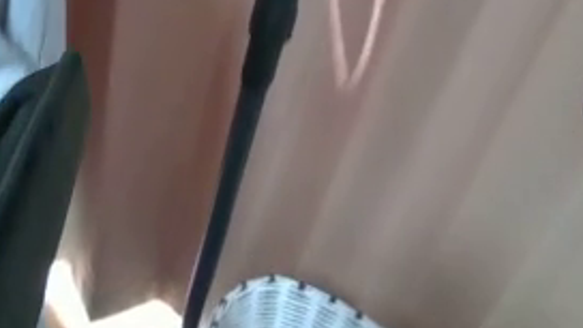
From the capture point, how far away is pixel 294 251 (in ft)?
3.472

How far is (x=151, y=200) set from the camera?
101.6 cm

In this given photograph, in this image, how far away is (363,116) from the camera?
865 millimetres

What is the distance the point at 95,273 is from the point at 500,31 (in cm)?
74.0

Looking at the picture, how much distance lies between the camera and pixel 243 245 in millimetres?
1064

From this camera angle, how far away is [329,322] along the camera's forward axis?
0.772 metres

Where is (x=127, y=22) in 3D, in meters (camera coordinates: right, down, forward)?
(-0.187, -0.161, 0.785)

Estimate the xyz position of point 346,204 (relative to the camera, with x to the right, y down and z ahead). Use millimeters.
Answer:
(75, 56, 980)

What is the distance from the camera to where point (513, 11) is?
0.735m

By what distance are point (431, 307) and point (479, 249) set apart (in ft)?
0.506

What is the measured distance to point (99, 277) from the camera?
115.0cm

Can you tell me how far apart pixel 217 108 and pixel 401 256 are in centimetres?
36.4

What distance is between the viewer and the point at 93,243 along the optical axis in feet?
3.559

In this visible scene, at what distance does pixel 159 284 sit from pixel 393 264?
0.396 m

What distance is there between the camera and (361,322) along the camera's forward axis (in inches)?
29.84

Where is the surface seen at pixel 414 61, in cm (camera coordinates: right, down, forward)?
(14.1, -11.8, 79.5)
